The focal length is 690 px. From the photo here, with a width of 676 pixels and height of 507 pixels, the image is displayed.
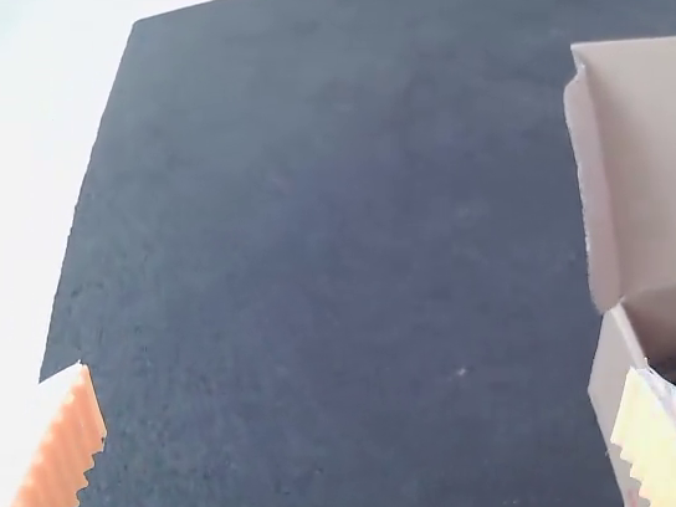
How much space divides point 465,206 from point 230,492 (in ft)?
0.846

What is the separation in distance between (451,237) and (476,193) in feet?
0.159

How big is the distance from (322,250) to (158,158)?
20.4 centimetres

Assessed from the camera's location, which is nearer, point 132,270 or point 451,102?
point 132,270

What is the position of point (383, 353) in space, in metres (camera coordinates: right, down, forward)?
(0.027, 0.060, 0.412)

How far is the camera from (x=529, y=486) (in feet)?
1.102

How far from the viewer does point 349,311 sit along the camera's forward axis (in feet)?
1.439

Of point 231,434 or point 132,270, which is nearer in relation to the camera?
point 231,434

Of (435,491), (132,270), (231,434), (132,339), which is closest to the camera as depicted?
(435,491)

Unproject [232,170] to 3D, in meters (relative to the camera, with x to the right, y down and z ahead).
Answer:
(-0.087, -0.068, 0.557)

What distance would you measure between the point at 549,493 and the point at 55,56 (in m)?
0.795

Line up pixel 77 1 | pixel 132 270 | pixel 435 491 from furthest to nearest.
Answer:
pixel 77 1, pixel 132 270, pixel 435 491

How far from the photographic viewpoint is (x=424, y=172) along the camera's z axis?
519mm

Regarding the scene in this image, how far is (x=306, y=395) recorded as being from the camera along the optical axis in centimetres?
40.0

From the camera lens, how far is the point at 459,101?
57.6cm

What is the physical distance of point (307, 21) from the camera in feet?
2.381

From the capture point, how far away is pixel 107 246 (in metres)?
0.521

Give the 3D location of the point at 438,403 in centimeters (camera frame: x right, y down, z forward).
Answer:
(5.7, 8.5, 38.2)

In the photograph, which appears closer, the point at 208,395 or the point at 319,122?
the point at 208,395

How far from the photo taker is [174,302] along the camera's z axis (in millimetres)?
468

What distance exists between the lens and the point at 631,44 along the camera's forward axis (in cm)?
29.7

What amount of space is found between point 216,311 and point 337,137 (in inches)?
7.56

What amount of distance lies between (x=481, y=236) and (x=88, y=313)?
288 millimetres
